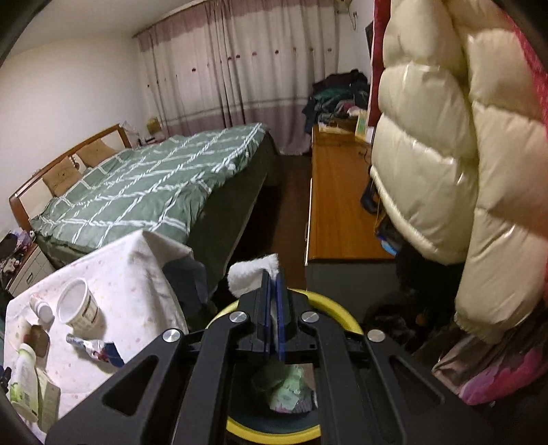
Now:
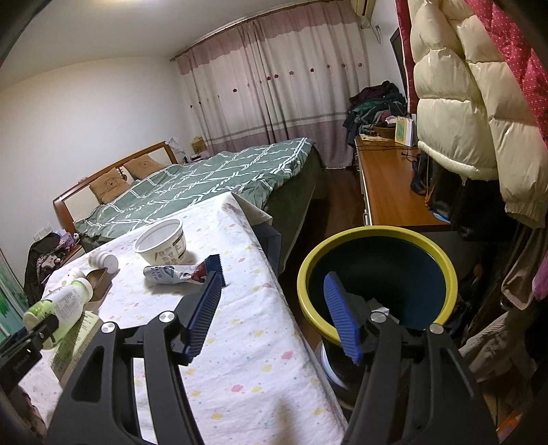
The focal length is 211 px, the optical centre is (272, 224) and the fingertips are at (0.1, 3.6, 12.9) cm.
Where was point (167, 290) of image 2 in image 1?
[87, 357]
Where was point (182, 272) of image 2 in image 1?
[92, 349]
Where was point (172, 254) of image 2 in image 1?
[84, 322]
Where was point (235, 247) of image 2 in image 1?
[135, 320]
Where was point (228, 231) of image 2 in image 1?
[130, 297]
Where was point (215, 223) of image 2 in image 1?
[122, 277]
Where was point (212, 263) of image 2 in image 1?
[110, 350]
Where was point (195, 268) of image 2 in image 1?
[100, 346]
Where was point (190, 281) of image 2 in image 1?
[98, 360]
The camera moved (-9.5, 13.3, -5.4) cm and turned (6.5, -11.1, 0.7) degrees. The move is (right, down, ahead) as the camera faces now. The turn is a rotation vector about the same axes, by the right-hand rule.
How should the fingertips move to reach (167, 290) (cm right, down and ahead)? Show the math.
In image 1: (87, 357)
Lens distortion: too large to triangulate
Depth by eye ≈ 25.0 cm
Right of the camera ≈ -14.2 cm
Down from the camera ≈ 9.0 cm
Offset = (right, down, depth) - fingertips = (-14.2, 9.0, 25.0) - (0.1, 3.6, 12.9) = (-14.3, 5.4, 12.1) cm
Between the fingers? no
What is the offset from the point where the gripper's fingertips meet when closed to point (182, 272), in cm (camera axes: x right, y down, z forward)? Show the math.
In image 1: (92, 349)
Lens distortion: too large to triangulate
Depth by eye ≈ 24.0 cm
Right of the camera ≈ -11.1 cm
Down from the camera ≈ 6.0 cm
Offset = (right, down, depth) - fingertips = (-11.1, 6.0, 24.0) - (0.1, 3.6, 12.9) = (-11.2, 2.4, 11.1) cm
Between the fingers? no
